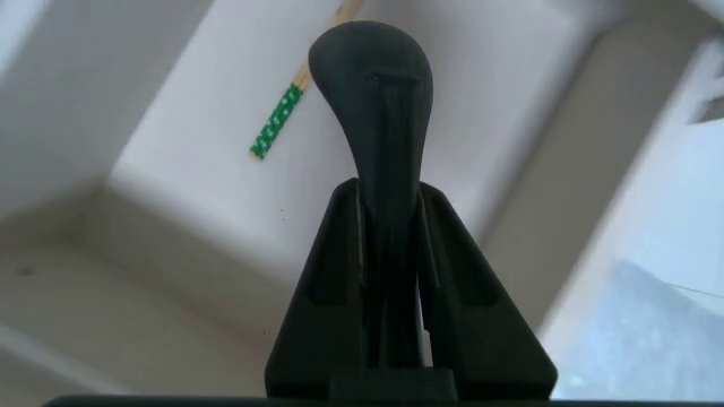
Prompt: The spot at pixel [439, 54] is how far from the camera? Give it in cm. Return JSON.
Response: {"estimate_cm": 30.1}

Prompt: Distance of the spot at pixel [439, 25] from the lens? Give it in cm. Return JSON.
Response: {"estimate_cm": 30.5}

